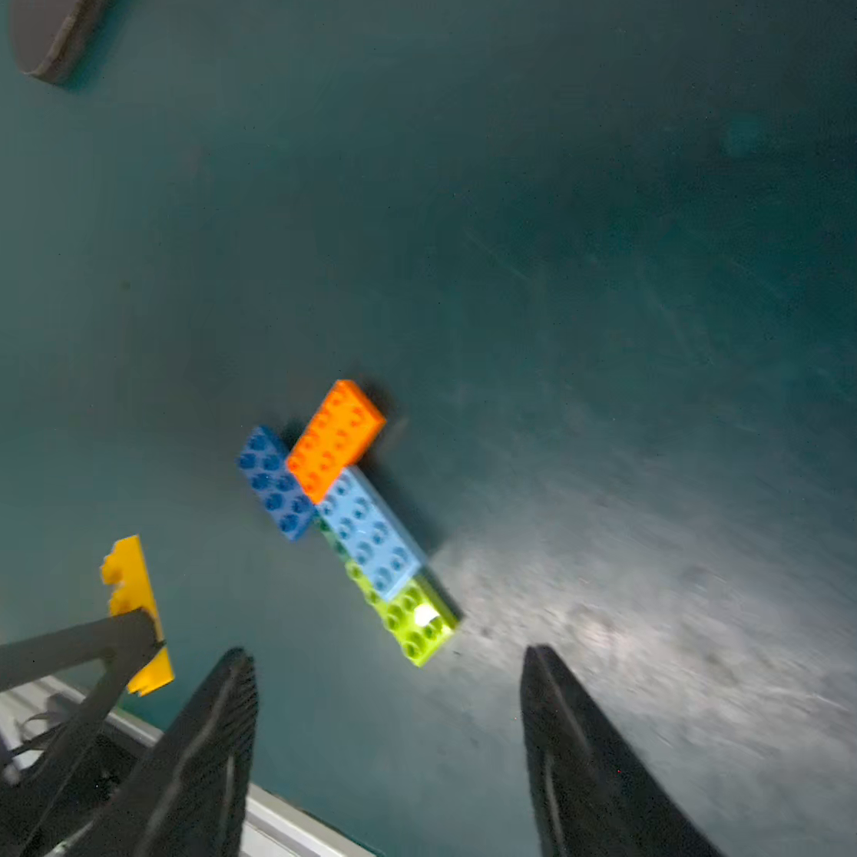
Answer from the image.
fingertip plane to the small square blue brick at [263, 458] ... 21.0 cm
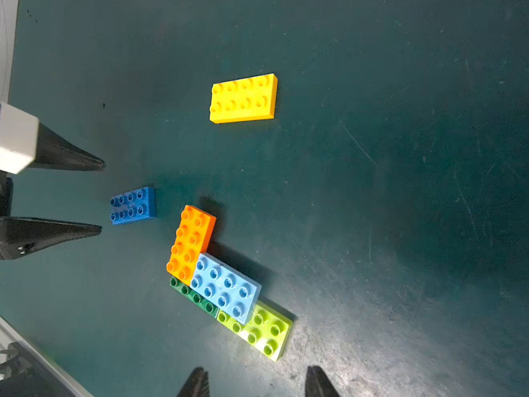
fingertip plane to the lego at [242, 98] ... 20.7 cm
